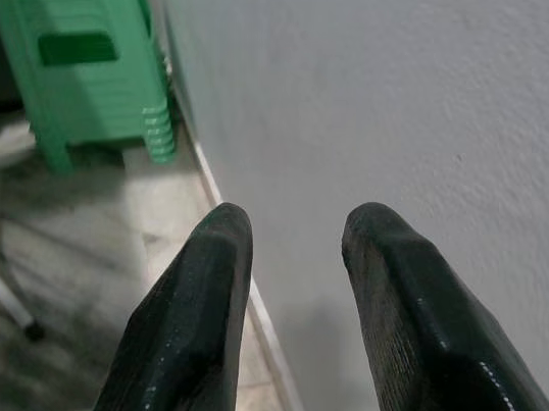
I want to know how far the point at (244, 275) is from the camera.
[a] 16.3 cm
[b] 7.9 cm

b

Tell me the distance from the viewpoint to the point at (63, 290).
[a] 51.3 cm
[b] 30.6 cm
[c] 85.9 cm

c

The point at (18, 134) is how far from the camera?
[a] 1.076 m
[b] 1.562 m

a

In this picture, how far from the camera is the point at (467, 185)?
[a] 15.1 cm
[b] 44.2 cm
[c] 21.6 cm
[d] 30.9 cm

c

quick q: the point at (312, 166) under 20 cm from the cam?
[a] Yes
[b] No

b

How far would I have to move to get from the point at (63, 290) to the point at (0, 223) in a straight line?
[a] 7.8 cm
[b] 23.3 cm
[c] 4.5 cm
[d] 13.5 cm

b

